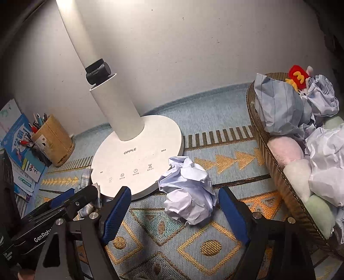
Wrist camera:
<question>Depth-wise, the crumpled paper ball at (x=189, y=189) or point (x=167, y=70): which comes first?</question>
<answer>The crumpled paper ball at (x=189, y=189)</answer>
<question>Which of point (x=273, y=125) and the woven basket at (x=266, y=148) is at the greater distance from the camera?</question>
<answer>Point (x=273, y=125)</answer>
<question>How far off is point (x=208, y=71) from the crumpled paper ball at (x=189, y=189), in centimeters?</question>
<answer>19.9cm</answer>
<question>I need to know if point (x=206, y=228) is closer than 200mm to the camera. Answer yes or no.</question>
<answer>Yes</answer>
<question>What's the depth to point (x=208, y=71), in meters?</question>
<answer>0.192m</answer>
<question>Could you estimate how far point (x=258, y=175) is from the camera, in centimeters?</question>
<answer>12.7cm</answer>
